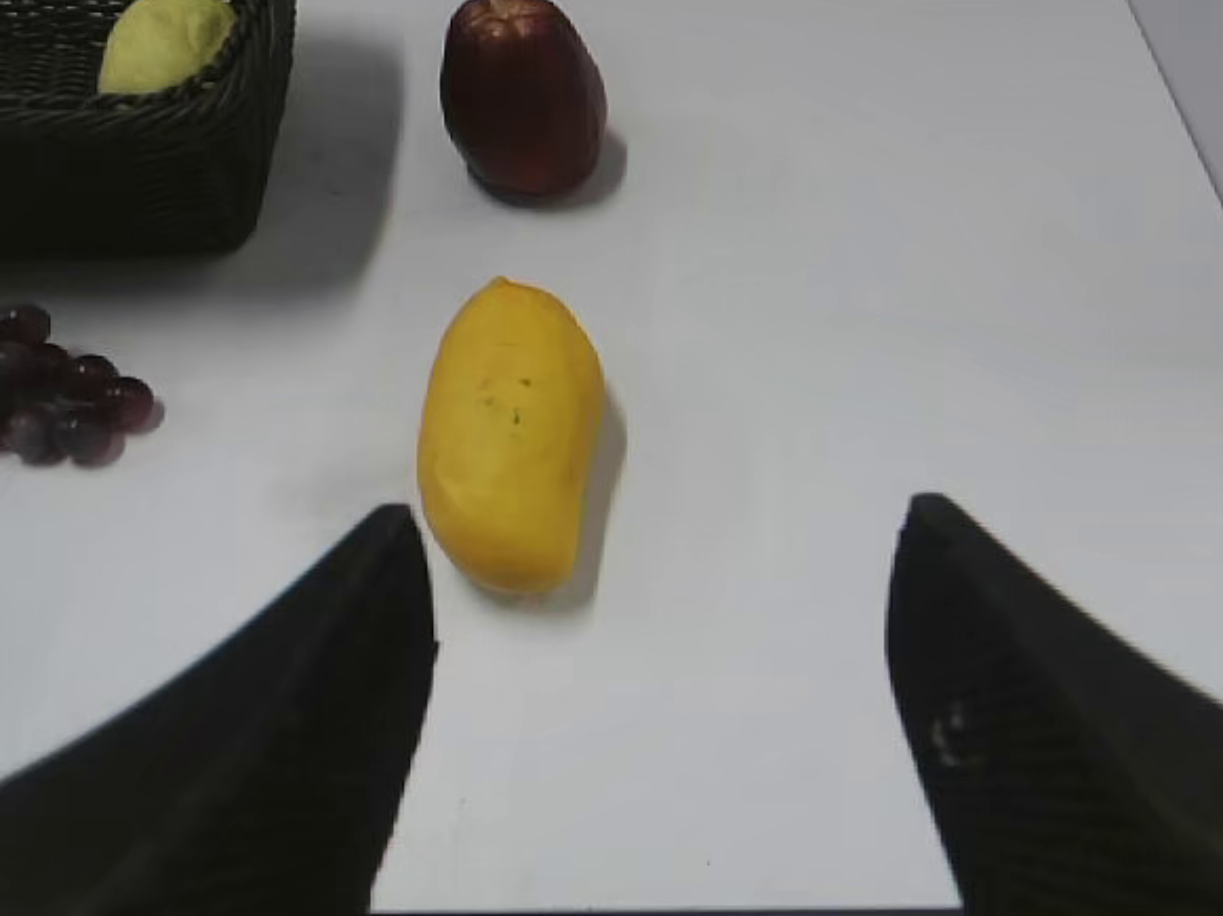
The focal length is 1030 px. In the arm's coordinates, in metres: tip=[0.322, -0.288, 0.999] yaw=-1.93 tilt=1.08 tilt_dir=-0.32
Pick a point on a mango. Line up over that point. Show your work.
Mango: pixel (508, 432)
Going straight down, the gripper lands at: (707, 907)
Offset right in the image ≈ -0.053 m
Offset up in the image ≈ 0.118 m
Image right, in the arm's axes = (cos(yaw), sin(yaw)) = (cos(-1.93), sin(-1.93)) = (-0.352, -0.936)
Image up, in the arm's axes = (-sin(yaw), cos(yaw)) = (0.936, -0.352)
Move = offset right * image right + offset up * image up = -0.053 * (-0.352, -0.936) + 0.118 * (0.936, -0.352) = (0.129, 0.008) m
Goal = tip + move = (0.322, -0.288) + (0.129, 0.008) = (0.451, -0.280) m
Length of the move = sqrt(0.129^2 + 0.008^2) = 0.129 m
Already lined up (within 0.02 m)? 0.129 >= 0.02, so no
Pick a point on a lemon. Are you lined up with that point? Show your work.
Lemon: pixel (167, 36)
Going straight down, the gripper lands at: (707, 907)
Offset right in the image ≈ -0.199 m
Offset up in the image ≈ 0.301 m
Image right, in the arm's axes = (cos(yaw), sin(yaw)) = (cos(-1.93), sin(-1.93)) = (-0.352, -0.936)
Image up, in the arm's axes = (-sin(yaw), cos(yaw)) = (0.936, -0.352)
Move = offset right * image right + offset up * image up = -0.199 * (-0.352, -0.936) + 0.301 * (0.936, -0.352) = (0.352, 0.080) m
Goal = tip + move = (0.322, -0.288) + (0.352, 0.080) = (0.674, -0.208) m
Length of the move = sqrt(0.352^2 + 0.080^2) = 0.361 m
Lined up (within 0.02 m)? 0.361 >= 0.02, so no
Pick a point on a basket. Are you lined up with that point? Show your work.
Basket: pixel (148, 156)
Going straight down, the gripper lands at: (707, 907)
Offset right in the image ≈ -0.177 m
Offset up in the image ≈ 0.218 m
Image right, in the arm's axes = (cos(yaw), sin(yaw)) = (cos(-1.93), sin(-1.93)) = (-0.352, -0.936)
Image up, in the arm's axes = (-sin(yaw), cos(yaw)) = (0.936, -0.352)
Move = offset right * image right + offset up * image up = -0.177 * (-0.352, -0.936) + 0.218 * (0.936, -0.352) = (0.266, 0.089) m
Goal = tip + move = (0.322, -0.288) + (0.266, 0.089) = (0.588, -0.199) m
Length of the move = sqrt(0.266^2 + 0.089^2) = 0.280 m
Lined up (within 0.02 m)? 0.280 >= 0.02, so no
